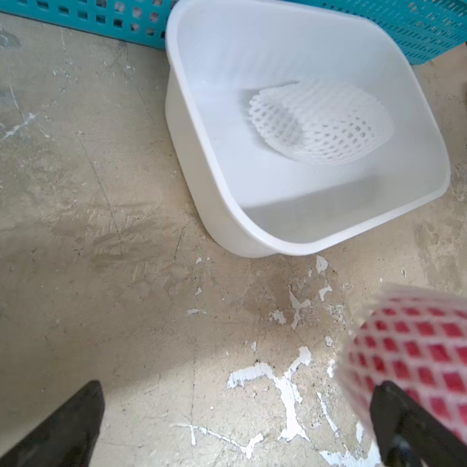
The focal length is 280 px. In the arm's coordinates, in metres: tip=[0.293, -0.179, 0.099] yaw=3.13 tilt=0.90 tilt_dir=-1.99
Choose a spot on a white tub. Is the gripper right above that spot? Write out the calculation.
White tub: pixel (273, 205)
Going straight down, the gripper lands at: (177, 374)
Offset right in the image ≈ 0.070 m
Offset up in the image ≈ 0.119 m
Image right, in the arm's axes = (cos(yaw), sin(yaw)) = (cos(3.13), sin(3.13)) = (-1.000, 0.012)
Image up, in the arm's axes = (-sin(yaw), cos(yaw)) = (-0.012, -1.000)
Move = offset right × image right + offset up × image up = 0.070 × (-1.000, 0.012) + 0.119 × (-0.012, -1.000) = (-0.071, -0.118) m
Goal = tip + move = (0.293, -0.179) + (-0.071, -0.118) = (0.222, -0.297) m
Distance to move = √((-0.071)² + (-0.118)²) = 0.138 m
Lined up (within 0.02 m)? 0.138 ≥ 0.02, so no
